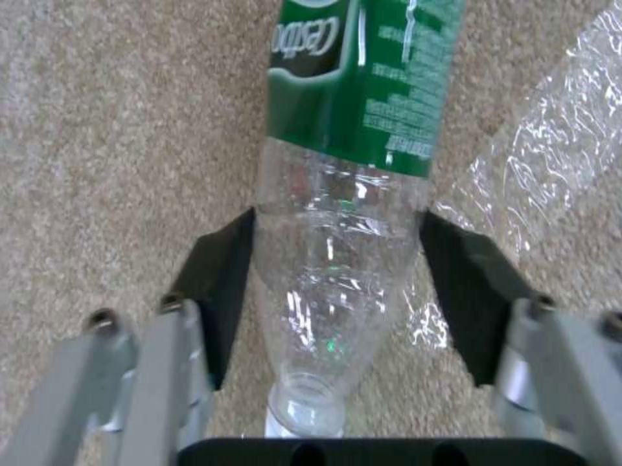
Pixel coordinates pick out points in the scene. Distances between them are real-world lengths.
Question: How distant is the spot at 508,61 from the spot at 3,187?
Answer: They're about 242 millimetres apart.

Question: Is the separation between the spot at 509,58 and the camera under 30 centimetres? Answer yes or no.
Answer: yes

